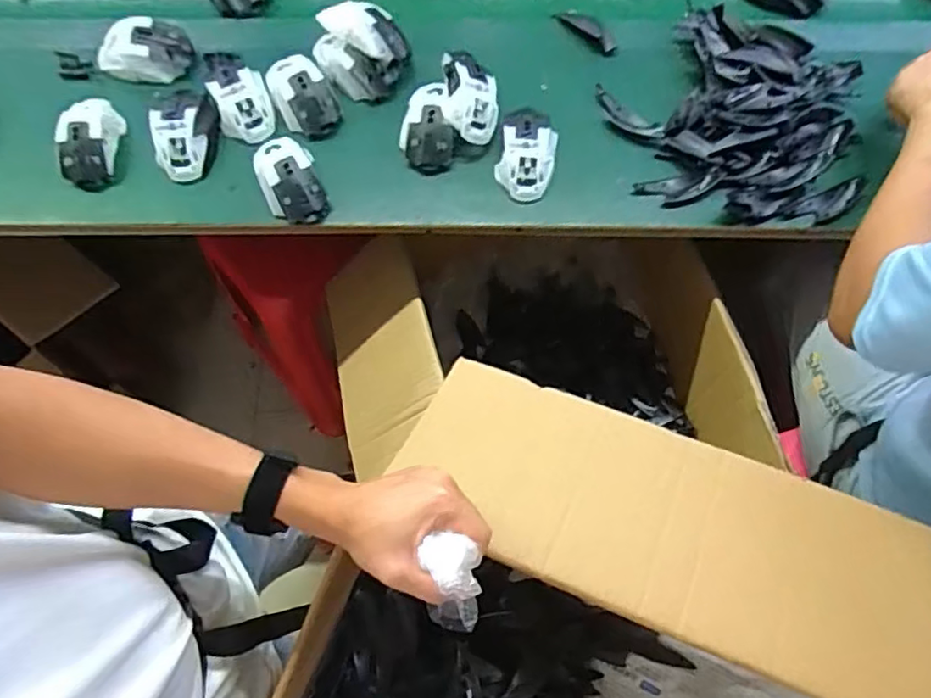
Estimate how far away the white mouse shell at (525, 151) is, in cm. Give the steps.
Edges: (535, 111), (517, 202)
Physical size: about 11.0 cm
Size in the image = sqrt((535 - 517)^2 + (202 - 111)^2) = 93 px
Focal length: about 610 px
Distance from the camera = focal length * physical size / size in the image = 610 * 11.0 / 93 = 72.2 cm
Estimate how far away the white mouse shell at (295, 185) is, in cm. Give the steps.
Edges: (274, 138), (307, 225)
Physical size: about 10.7 cm
Size in the image = sqrt((307 - 274)^2 + (225 - 138)^2) = 93 px
Distance from the camera = focal length * physical size / size in the image = 610 * 10.7 / 93 = 70.2 cm
